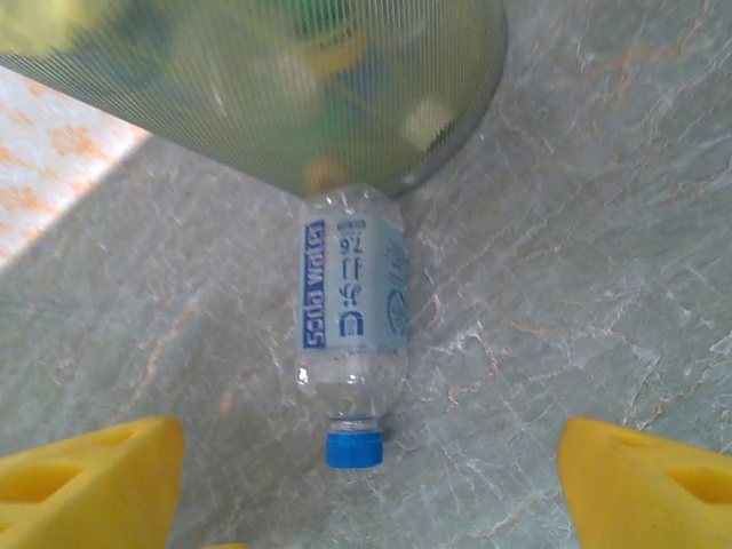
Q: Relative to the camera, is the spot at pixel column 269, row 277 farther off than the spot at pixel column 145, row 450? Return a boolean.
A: true
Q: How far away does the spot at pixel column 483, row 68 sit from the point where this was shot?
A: 26.8 centimetres
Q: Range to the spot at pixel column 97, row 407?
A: 45.2 centimetres
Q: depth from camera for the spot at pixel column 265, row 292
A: 36.1 centimetres
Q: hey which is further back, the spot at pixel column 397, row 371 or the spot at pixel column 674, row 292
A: the spot at pixel column 397, row 371
